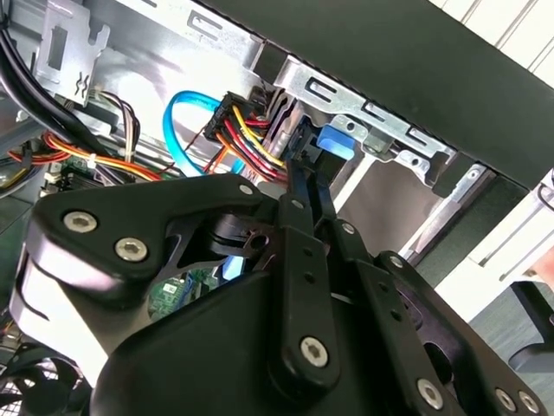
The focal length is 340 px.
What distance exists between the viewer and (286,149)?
0.546ft

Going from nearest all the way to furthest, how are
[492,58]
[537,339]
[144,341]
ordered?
[144,341], [492,58], [537,339]

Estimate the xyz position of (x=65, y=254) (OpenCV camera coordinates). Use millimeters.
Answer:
(-41, 9, 65)

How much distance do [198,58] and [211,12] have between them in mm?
177

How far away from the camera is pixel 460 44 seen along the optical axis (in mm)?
118

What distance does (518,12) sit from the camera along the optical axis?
27.4 cm

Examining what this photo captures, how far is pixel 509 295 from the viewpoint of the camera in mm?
1582

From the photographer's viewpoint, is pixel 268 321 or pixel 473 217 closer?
pixel 268 321

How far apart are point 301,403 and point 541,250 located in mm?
445

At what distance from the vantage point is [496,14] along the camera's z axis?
0.274 meters

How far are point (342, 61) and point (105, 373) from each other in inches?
4.47

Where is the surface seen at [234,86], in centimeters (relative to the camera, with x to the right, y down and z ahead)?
(-3.6, -10.1, 28.8)

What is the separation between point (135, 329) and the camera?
68 mm

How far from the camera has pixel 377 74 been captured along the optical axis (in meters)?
0.122

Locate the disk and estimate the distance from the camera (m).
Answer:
(333, 143), 0.148 m

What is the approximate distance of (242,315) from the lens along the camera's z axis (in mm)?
74

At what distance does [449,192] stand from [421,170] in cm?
1.6

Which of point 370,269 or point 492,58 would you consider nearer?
point 370,269
